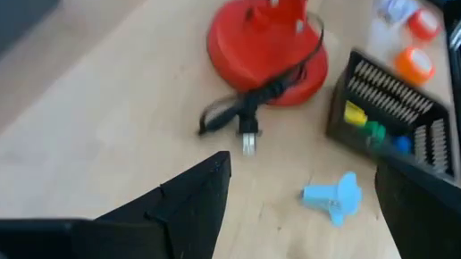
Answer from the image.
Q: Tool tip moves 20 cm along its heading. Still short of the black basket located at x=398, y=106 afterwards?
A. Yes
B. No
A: A. Yes
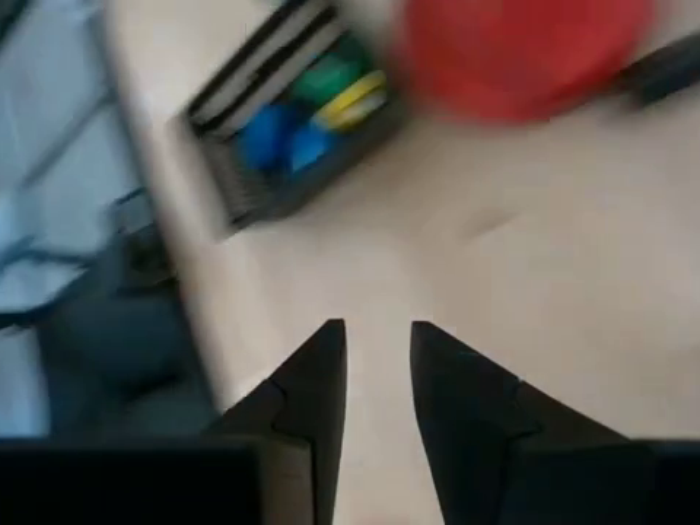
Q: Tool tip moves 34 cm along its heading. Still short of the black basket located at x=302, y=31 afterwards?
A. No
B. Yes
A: A. No
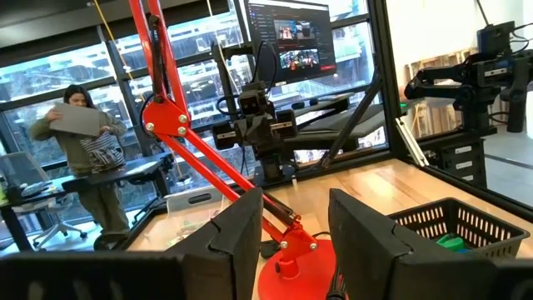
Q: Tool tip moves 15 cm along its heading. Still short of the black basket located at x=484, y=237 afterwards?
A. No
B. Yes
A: B. Yes
